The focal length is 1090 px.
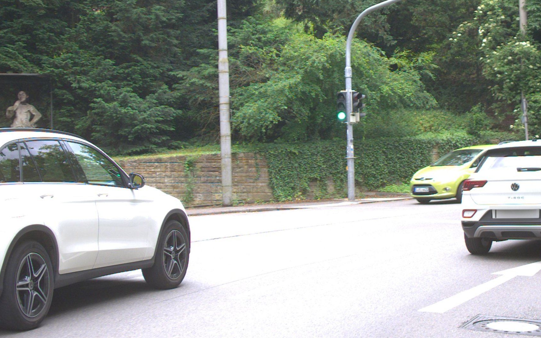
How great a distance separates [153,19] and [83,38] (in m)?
2.56

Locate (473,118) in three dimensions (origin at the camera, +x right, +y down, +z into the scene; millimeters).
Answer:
(7227, -1805, 38808)

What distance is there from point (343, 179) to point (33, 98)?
10116 millimetres

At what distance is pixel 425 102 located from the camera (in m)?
34.3

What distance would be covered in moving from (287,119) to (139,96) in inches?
193

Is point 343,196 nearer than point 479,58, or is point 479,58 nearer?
point 343,196

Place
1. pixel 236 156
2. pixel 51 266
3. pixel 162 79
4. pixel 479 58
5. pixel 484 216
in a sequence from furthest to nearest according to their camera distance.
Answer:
pixel 479 58, pixel 162 79, pixel 236 156, pixel 484 216, pixel 51 266

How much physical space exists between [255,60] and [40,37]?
22.8ft

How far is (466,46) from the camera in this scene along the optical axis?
37.9 meters

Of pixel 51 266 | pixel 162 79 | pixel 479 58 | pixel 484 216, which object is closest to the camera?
pixel 51 266

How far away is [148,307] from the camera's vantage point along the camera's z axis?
10.4 m

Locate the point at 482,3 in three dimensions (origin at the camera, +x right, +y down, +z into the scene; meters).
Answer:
(7.35, -5.69, 37.77)

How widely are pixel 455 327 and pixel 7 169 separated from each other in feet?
13.1

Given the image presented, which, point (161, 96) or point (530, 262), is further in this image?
point (161, 96)

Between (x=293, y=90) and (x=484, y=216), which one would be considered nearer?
(x=484, y=216)

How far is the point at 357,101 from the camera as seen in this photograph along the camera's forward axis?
31.2m

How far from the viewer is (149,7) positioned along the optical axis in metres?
35.1

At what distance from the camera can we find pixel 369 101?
1226 inches

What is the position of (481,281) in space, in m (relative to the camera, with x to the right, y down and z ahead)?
(2.37, 1.26, 12.27)

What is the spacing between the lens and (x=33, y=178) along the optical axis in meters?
8.90

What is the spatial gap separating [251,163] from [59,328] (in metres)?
23.4

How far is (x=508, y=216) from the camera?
13614 mm

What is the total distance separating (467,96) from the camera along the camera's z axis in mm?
41095
